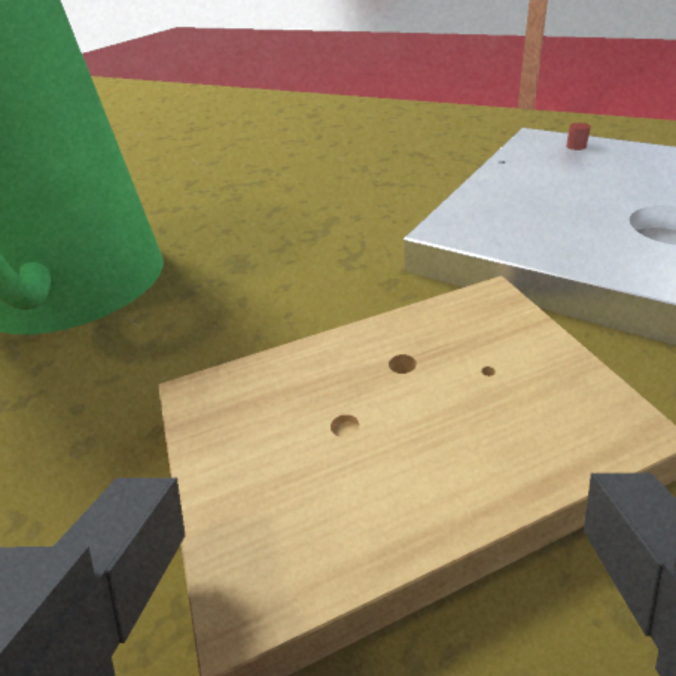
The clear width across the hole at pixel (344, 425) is 0.8cm.
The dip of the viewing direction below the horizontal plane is 40°.
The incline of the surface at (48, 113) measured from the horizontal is 90°.
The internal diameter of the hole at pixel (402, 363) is 0.9cm.
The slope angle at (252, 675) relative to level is 90°.
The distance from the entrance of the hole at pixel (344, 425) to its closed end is 0.3cm.
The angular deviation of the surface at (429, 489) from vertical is 90°.
